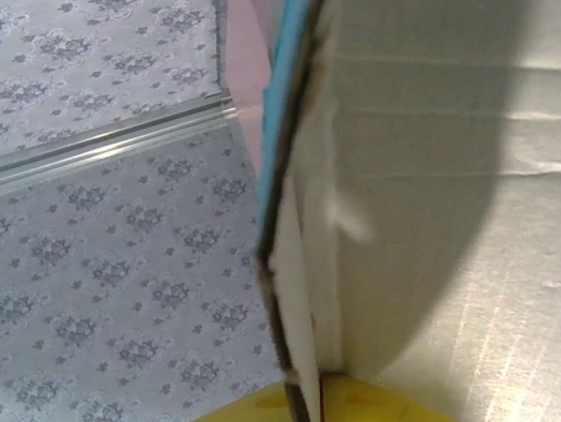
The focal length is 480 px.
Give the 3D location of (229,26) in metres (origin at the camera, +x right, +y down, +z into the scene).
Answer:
(-0.048, -0.173, 0.458)

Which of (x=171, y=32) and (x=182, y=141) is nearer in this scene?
(x=171, y=32)

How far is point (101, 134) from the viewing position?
0.71 metres

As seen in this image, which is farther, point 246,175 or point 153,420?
point 246,175

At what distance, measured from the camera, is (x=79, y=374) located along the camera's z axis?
0.64 m

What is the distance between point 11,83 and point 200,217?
287mm

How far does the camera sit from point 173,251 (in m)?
0.70

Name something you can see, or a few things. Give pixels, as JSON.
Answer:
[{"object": "white box panel", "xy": [471, 107]}]

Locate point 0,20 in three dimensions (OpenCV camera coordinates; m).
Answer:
(-0.264, -0.180, 0.472)

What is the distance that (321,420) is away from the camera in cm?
7.2

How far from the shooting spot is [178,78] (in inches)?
26.33

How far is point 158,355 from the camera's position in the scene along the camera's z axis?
65.3cm

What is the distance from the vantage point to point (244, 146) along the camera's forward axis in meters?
0.74

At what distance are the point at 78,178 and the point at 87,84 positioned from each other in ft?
0.53

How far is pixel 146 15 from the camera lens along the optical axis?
0.53 metres

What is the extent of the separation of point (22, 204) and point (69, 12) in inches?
12.43

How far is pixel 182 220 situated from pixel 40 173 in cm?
20.8

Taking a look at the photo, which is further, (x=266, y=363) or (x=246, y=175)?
(x=246, y=175)
